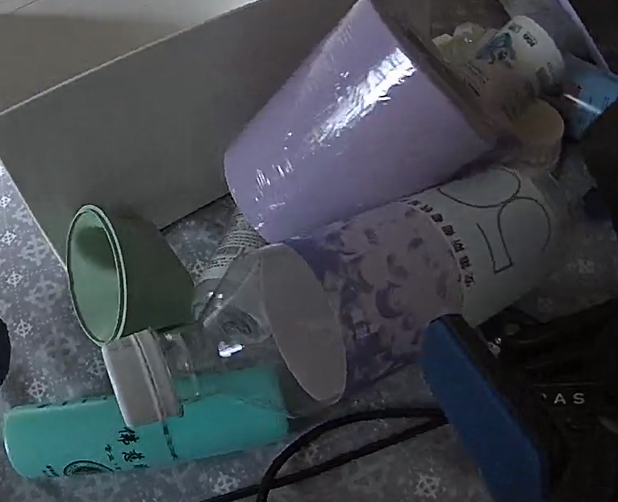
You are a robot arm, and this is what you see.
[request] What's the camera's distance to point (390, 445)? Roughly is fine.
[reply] About 197 millimetres.
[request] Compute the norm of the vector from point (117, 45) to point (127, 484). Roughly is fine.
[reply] About 326 millimetres.
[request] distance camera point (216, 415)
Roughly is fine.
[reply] About 181 millimetres.
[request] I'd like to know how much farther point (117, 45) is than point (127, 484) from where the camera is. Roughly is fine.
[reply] About 164 millimetres.
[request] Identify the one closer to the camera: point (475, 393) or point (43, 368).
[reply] Point (475, 393).
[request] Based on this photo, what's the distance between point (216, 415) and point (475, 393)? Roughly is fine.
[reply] About 115 millimetres.
